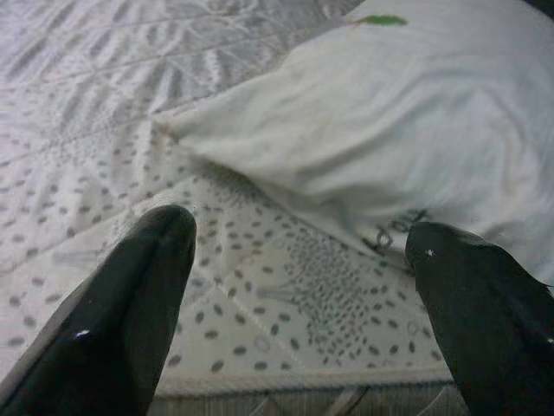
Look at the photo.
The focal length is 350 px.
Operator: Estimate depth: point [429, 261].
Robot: 90 mm
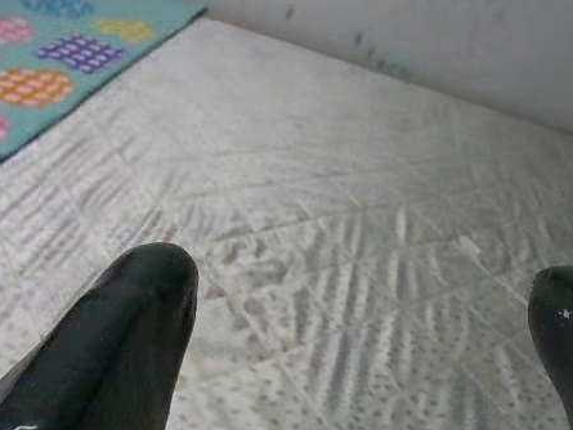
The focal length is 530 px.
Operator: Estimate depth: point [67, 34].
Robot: 1046 mm
